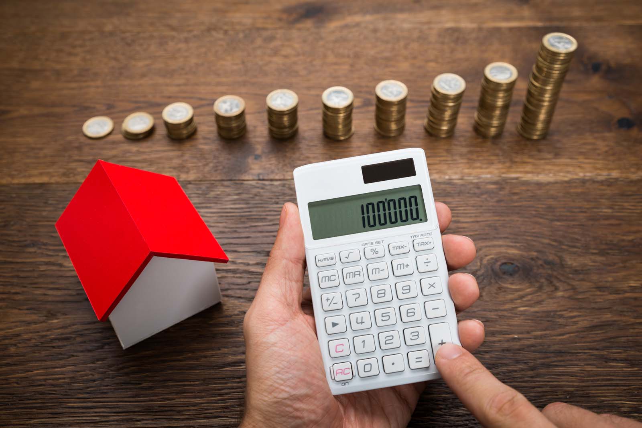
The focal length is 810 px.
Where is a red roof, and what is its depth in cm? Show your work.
Position in the image: (129, 229)
Edge pixels: (67, 250), (194, 209)
Apparent size = √((194 − 67)² + (250 − 209)²) = 133 px
Actual size ≈ 7.0 cm
Distance from the camera = focal length × actual size / apparent size = 810 × 7.0 / 133 = 42.6 cm
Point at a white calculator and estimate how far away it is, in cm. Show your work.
Position in the image: (375, 268)
Edge pixels: (361, 156), (388, 385)
Apparent size = √((388 − 361)² + (385 − 156)²) = 231 px
Actual size ≈ 12.1 cm
Distance from the camera = focal length × actual size / apparent size = 810 × 12.1 / 231 = 42.4 cm
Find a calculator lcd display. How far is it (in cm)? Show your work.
Position in the image: (366, 211)
Edge pixels: (310, 221), (423, 202)
Apparent size = √((423 − 310)² + (221 − 202)²) = 115 px
Actual size ≈ 6.1 cm
Distance from the camera = focal length × actual size / apparent size = 810 × 6.1 / 115 = 43.0 cm
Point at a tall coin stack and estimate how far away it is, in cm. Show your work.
Position in the image: (545, 84)
Edge pixels: (529, 138), (562, 33)
Apparent size = √((562 − 529)² + (138 − 33)²) = 110 px
Actual size ≈ 7.0 cm
Distance from the camera = focal length × actual size / apparent size = 810 × 7.0 / 110 = 51.5 cm
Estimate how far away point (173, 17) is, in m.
0.62
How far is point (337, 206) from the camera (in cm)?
43.6
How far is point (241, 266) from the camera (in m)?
0.48
